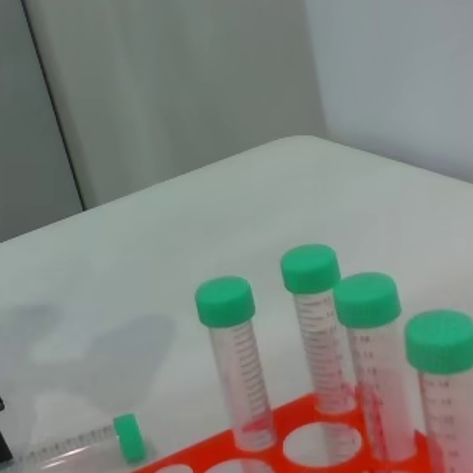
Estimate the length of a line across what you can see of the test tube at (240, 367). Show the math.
Physical size ≈ 7.0 cm
Opposite edges: (219, 279), (261, 448)
Apparent size = √((261 - 219)² + (448 - 279)²) = 174 px
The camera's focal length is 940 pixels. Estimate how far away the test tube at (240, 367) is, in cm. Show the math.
Distance from the camera = focal length × physical size / apparent size = 940 × 7.0 / 174 = 37.8 cm
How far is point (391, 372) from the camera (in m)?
0.34
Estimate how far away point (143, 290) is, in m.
0.67
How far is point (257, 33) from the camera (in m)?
1.27
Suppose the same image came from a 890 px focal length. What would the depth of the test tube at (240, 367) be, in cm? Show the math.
Distance from the camera = focal length × physical size / apparent size = 890 × 7.0 / 174 = 35.8 cm
